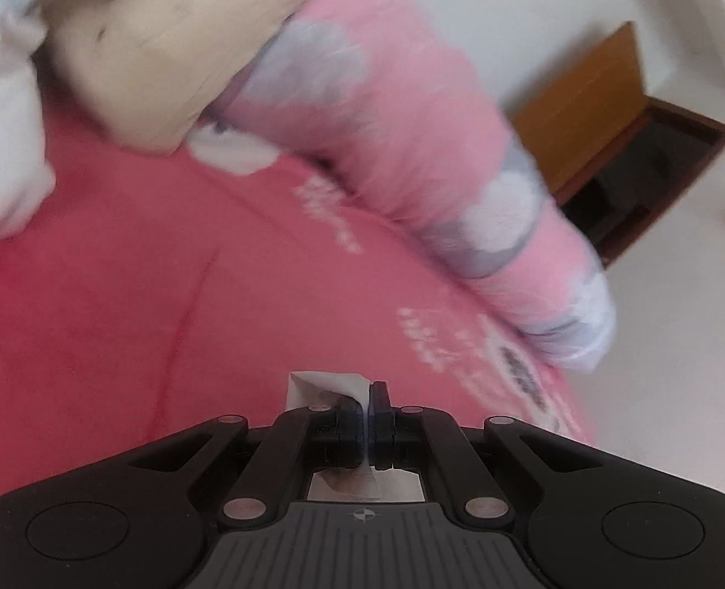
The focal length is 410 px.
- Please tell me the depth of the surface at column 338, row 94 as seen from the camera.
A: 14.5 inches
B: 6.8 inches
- A
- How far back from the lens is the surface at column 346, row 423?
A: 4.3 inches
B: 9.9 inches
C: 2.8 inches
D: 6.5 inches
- A
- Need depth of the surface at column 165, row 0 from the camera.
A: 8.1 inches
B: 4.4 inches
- A
